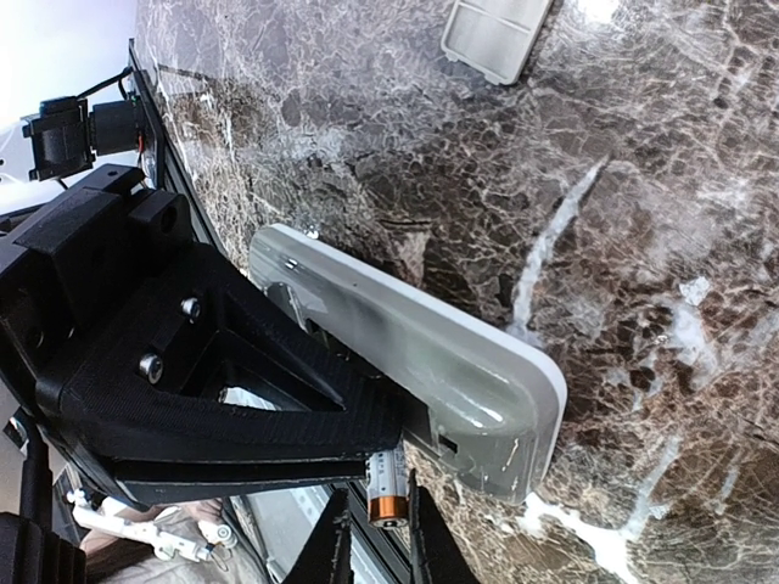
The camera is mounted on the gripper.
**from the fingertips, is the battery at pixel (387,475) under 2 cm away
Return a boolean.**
true

